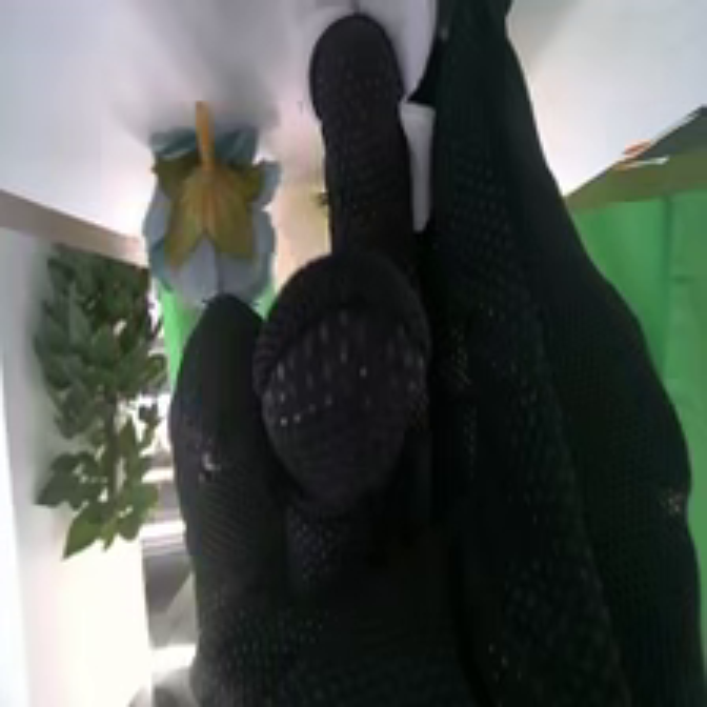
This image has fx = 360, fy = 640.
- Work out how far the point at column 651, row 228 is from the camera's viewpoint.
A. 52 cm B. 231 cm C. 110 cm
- C
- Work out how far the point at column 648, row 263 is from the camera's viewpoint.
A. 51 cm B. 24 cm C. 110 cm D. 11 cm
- C
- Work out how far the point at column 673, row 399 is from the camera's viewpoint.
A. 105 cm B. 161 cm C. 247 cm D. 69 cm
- A
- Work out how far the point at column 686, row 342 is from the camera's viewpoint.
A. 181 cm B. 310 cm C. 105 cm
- C
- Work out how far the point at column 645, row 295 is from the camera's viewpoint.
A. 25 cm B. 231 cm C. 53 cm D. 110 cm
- D
